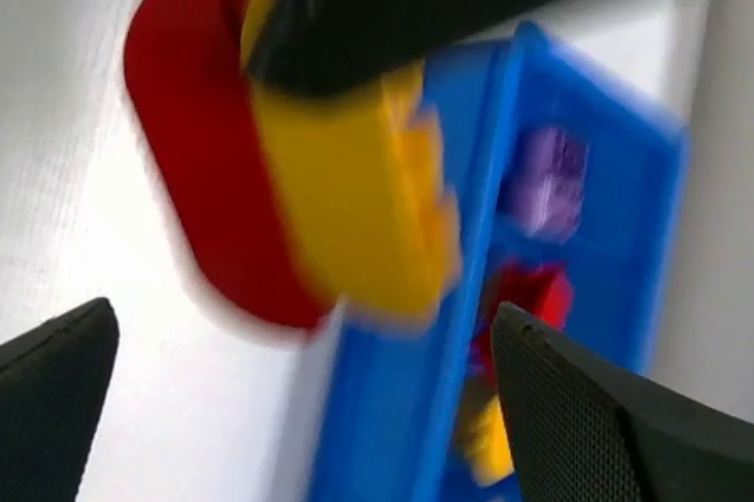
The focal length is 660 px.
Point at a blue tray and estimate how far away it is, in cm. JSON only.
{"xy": [387, 481], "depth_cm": 32.6}
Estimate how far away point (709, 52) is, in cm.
61.8
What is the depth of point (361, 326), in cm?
36.5
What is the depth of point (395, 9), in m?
0.08
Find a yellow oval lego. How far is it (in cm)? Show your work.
Pixel: (371, 220)
Endpoints: (283, 214), (442, 179)
Apparent size = √((442 - 283)² + (214 - 179)²) = 163 px
True size ≈ 2.6 cm
Distance = focal length · true size / apparent size = 660 · 2.6 / 163 = 10.5 cm
